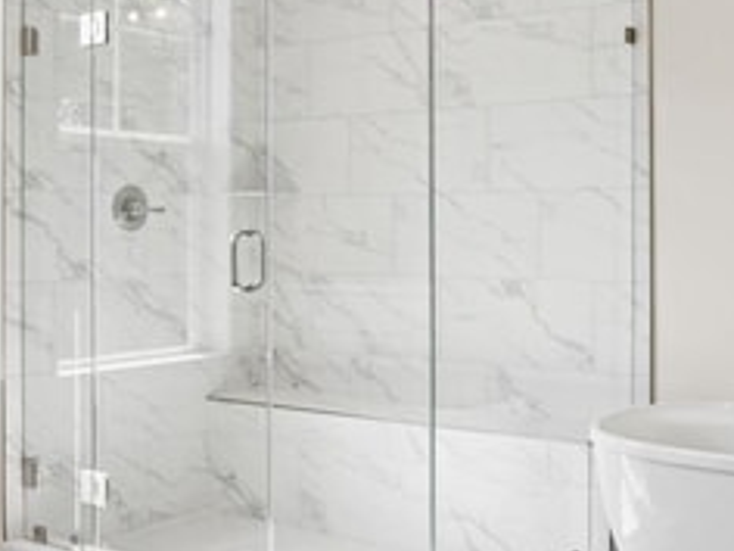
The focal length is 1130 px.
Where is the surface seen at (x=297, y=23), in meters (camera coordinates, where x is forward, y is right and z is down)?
(3.31, -0.21, -0.75)

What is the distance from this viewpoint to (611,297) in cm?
345

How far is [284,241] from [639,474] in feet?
4.10

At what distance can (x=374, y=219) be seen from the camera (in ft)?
10.7

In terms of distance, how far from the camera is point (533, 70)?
3320 millimetres

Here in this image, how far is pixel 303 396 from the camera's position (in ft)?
11.0

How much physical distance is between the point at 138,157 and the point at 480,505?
145 cm

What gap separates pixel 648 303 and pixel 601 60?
75 cm

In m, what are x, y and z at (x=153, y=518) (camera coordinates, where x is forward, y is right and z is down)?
(3.49, -0.65, 0.74)

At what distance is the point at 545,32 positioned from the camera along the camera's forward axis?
3.32 meters

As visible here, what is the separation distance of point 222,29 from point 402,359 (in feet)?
3.62

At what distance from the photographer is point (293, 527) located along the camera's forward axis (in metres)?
3.32

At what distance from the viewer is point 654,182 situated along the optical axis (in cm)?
341

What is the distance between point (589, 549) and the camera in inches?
131

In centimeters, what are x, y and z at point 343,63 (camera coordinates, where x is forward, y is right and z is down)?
(336, -7, -64)

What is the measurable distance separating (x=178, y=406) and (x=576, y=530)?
1.25 metres

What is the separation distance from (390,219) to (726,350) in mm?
1055

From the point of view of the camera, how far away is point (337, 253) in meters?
3.29
